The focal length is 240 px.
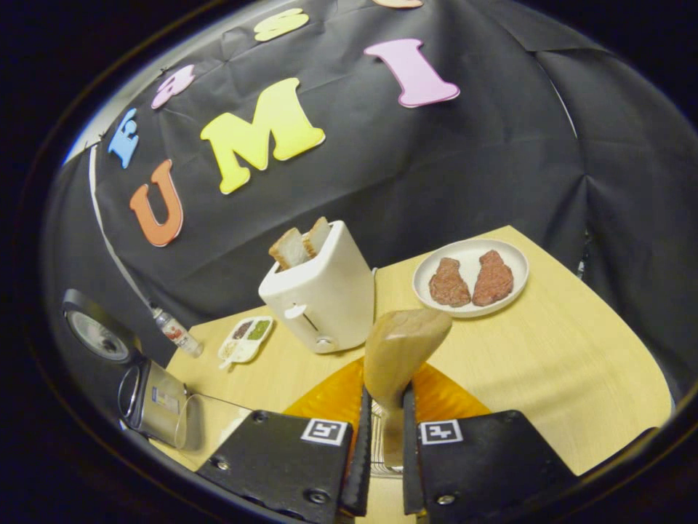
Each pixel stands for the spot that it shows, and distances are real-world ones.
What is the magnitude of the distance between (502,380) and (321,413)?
0.714 ft

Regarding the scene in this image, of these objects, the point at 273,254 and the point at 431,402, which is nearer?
the point at 431,402

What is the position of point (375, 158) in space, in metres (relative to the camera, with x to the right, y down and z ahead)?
(0.057, -0.292, 0.524)

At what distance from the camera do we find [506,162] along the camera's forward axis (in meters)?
0.464

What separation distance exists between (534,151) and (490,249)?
1.378 ft

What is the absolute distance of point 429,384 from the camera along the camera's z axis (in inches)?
3.86

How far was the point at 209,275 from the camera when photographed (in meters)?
0.724

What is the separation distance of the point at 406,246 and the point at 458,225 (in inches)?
6.21

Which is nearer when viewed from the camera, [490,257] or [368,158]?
[490,257]

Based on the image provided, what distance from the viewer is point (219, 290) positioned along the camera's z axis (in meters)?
0.746

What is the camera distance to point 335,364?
334 millimetres

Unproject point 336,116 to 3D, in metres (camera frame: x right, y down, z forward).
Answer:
(-0.051, -0.423, 0.493)

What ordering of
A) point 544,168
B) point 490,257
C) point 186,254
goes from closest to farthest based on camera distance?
point 490,257 < point 544,168 < point 186,254

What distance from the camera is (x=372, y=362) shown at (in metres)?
0.087

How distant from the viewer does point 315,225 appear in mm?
408

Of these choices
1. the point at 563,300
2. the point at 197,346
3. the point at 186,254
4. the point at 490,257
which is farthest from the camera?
the point at 186,254

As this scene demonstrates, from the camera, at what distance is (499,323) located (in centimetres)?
25.3

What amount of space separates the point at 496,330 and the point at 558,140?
68.9cm

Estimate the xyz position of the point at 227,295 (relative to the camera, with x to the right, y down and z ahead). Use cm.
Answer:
(-44.6, 13.3, 75.4)

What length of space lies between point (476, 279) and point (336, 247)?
23.5 cm

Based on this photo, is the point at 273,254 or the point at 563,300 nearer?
the point at 563,300

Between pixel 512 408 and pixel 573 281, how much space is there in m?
0.239

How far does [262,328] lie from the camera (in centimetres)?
50.6
